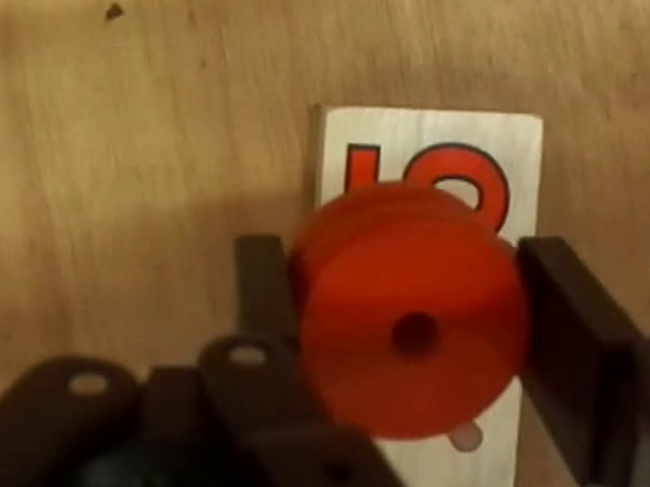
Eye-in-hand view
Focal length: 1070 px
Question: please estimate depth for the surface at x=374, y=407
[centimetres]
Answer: 16.6

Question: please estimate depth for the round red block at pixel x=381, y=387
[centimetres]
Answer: 16.5

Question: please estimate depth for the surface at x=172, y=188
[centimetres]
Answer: 26.6

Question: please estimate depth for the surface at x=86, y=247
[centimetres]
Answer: 26.6

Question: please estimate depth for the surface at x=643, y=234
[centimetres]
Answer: 28.7

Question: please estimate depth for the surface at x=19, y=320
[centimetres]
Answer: 26.7

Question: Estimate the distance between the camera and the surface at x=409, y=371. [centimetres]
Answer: 16.5

